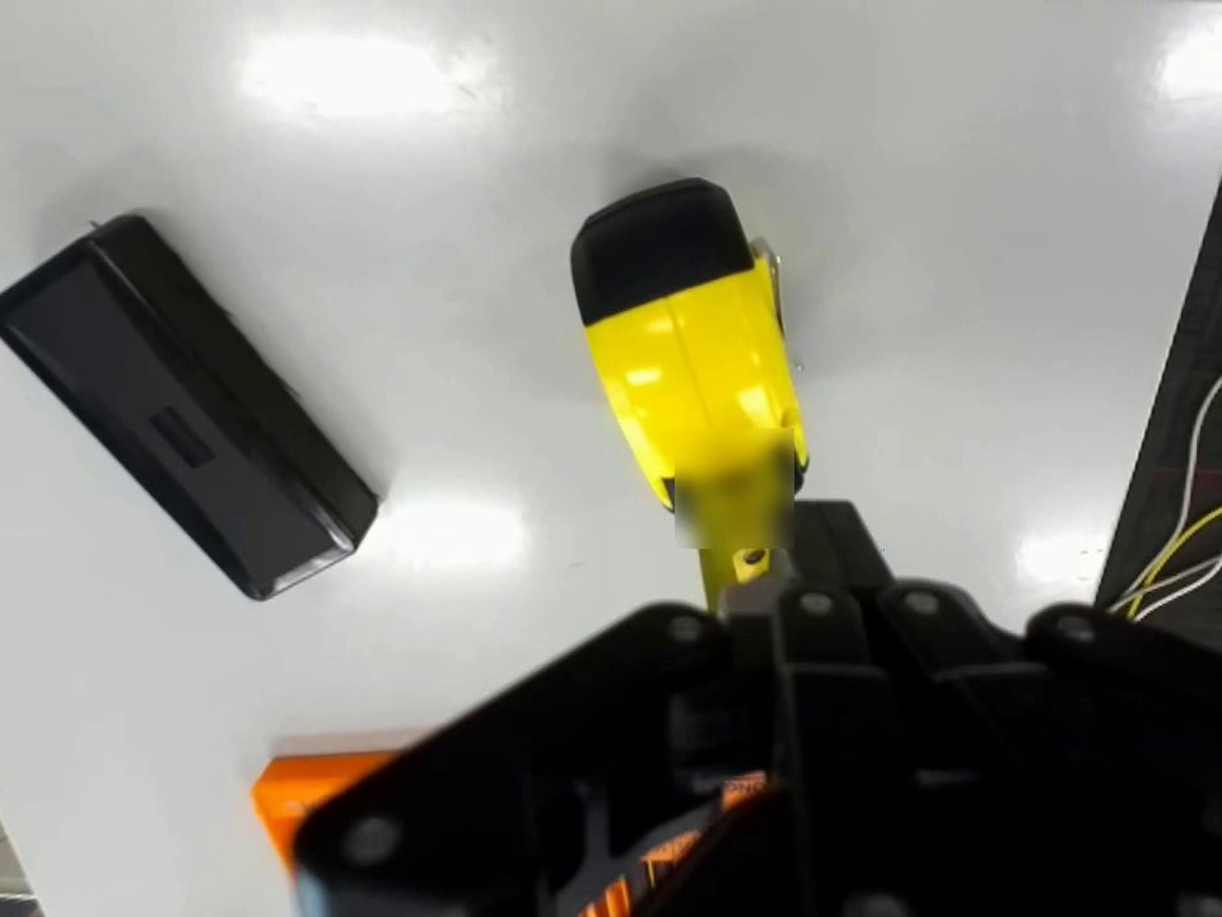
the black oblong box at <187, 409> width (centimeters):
5.3
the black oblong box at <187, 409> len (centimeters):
11.8
